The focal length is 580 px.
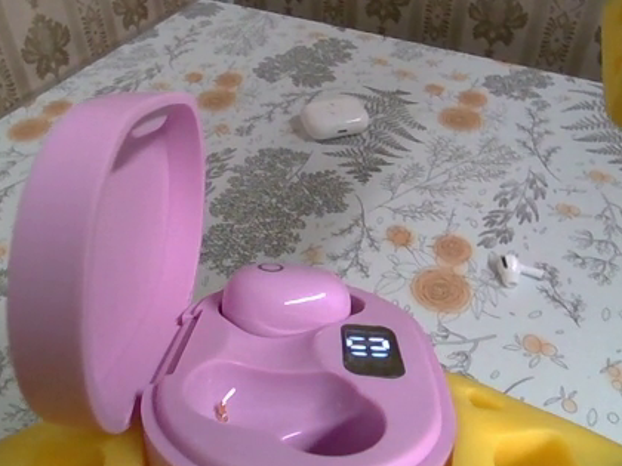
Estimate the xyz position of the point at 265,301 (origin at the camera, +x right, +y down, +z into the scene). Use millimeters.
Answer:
(-7, 10, 89)

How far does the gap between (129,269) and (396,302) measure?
1.036 feet

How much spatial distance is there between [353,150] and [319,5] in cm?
34.9

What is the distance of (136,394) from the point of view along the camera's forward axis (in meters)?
0.072

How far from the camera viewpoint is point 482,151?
50.9cm

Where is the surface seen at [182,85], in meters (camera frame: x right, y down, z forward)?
(-0.135, -0.156, 0.595)

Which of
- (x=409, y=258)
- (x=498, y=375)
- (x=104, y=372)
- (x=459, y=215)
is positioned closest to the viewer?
(x=104, y=372)

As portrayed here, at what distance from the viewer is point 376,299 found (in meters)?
0.102

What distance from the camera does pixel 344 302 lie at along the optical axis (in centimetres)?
9.5

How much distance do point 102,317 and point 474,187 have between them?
433mm

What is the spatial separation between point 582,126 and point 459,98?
0.115 metres

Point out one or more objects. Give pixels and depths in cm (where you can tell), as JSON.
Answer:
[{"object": "pink charging case", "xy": [295, 435]}, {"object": "closed white case", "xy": [333, 114], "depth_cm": 51.8}, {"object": "lit display", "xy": [370, 351], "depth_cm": 8.4}, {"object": "white earbud", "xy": [514, 269], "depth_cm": 39.6}]

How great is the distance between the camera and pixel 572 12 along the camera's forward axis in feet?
2.048

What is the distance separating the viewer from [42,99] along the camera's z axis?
1.874 feet

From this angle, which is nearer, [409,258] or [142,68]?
[409,258]

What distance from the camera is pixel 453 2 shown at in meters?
0.677

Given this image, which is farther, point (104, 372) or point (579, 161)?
point (579, 161)

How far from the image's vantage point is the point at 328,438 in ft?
0.244
